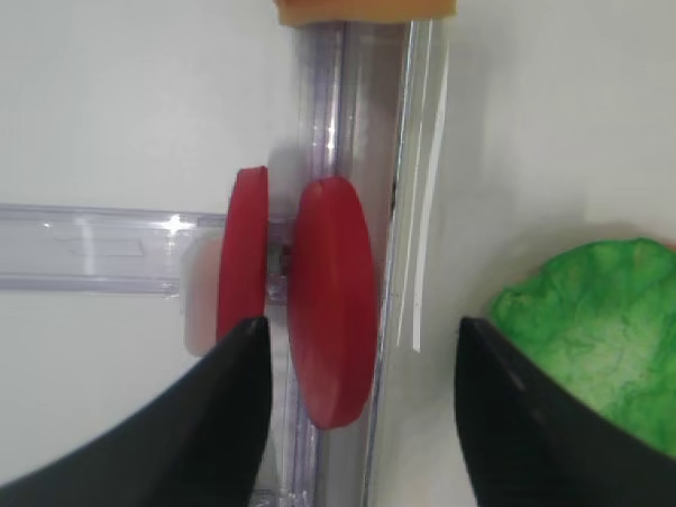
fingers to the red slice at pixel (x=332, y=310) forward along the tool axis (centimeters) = 3.2
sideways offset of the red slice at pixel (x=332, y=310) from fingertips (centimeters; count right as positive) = -0.9
